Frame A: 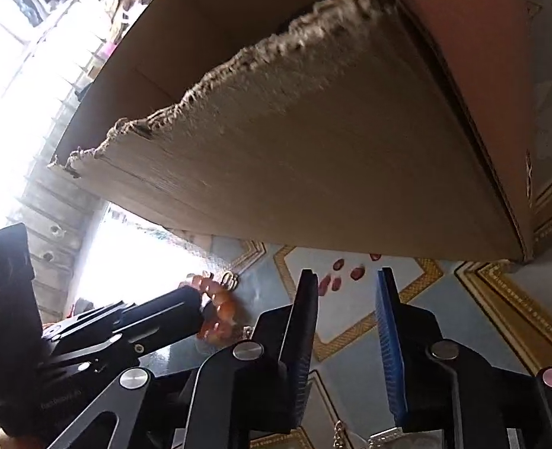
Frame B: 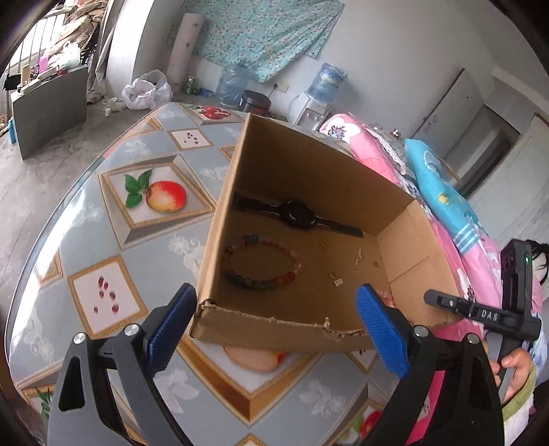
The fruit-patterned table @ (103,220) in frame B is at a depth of 182 mm.
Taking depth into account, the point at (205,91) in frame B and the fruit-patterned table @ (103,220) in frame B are 1874 mm apart.
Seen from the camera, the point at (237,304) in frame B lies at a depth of 198 mm.
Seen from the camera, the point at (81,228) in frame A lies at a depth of 2234 mm.
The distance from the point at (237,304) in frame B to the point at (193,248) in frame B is 77 mm.
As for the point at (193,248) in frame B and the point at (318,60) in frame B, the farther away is the point at (318,60) in frame B.
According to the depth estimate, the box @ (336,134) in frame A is 67 mm from the camera.
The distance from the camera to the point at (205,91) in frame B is 1521 mm.
